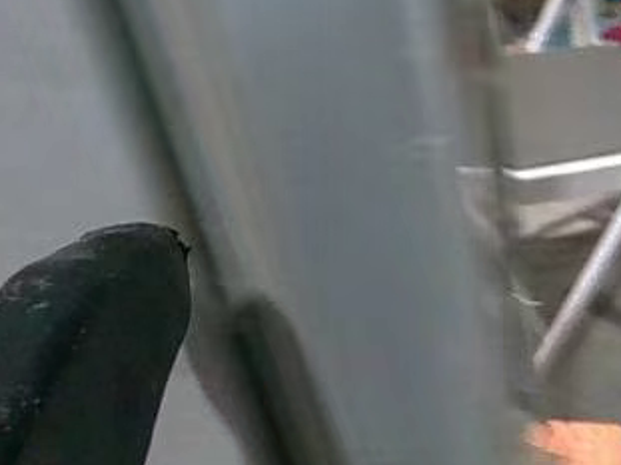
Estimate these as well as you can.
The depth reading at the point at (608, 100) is nine hundred nineteen millimetres.
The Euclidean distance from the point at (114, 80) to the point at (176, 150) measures thirteen millimetres.
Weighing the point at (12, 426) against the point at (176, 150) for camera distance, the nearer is the point at (12, 426).
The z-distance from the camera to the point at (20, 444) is sixty-six millimetres.
